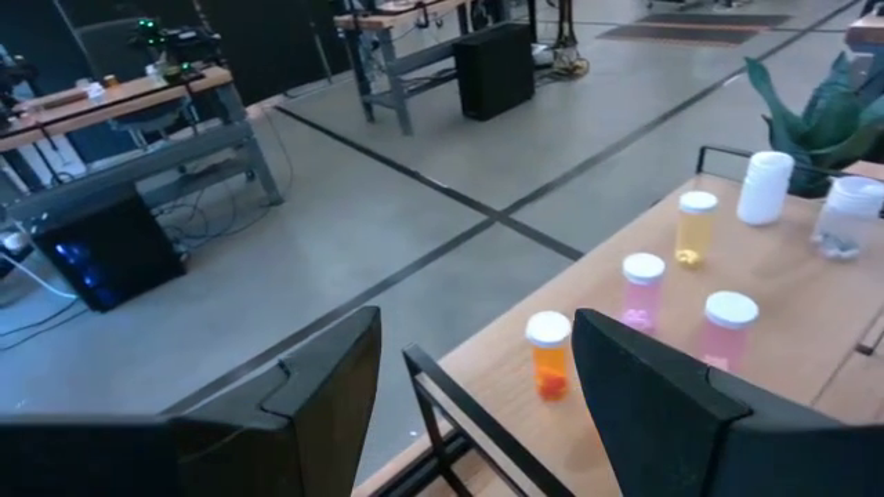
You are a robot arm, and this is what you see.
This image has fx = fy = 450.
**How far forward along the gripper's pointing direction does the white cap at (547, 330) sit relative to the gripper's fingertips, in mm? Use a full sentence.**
Ignoring sideways offset, the white cap at (547, 330) is ahead of the fingertips along the gripper's axis by 148 mm.

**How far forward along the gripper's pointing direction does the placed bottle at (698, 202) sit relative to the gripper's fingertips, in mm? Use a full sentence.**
Ignoring sideways offset, the placed bottle at (698, 202) is ahead of the fingertips along the gripper's axis by 255 mm.

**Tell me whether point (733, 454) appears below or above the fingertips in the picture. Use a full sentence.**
Point (733, 454) appears below the fingertips in the picture.

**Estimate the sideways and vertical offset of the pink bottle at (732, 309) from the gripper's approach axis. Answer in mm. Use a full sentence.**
The alignment correction needed for the pink bottle at (732, 309) in the gripper's frame is 162 mm right and 68 mm down.

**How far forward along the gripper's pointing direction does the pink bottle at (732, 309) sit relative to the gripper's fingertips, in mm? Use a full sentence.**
Ignoring sideways offset, the pink bottle at (732, 309) is ahead of the fingertips along the gripper's axis by 143 mm.

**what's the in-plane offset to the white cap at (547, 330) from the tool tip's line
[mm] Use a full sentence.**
Pointing the fingers straight at the white cap at (547, 330) calls for a shift of 53 mm right and 85 mm down.

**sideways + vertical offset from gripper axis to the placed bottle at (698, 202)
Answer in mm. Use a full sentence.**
The in-plane displacement from the gripper axis to the placed bottle at (698, 202) amounts to 193 mm right and 29 mm down.

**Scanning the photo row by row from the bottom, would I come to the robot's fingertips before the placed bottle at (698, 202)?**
Yes.

